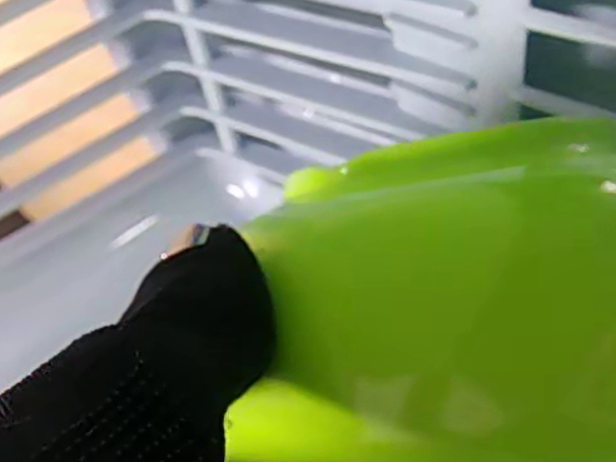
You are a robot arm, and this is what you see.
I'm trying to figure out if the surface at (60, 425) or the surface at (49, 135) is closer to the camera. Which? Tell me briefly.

It's the surface at (60, 425).

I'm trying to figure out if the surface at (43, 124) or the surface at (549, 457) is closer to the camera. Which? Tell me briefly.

It's the surface at (549, 457).

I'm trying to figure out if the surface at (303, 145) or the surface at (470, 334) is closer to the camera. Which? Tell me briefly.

It's the surface at (470, 334).

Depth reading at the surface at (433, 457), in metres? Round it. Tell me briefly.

Looks like 0.10m.

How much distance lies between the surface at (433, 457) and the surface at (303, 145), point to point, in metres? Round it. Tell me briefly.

Best guess: 0.16m.

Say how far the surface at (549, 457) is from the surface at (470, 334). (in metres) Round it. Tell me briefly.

Estimated: 0.02m.

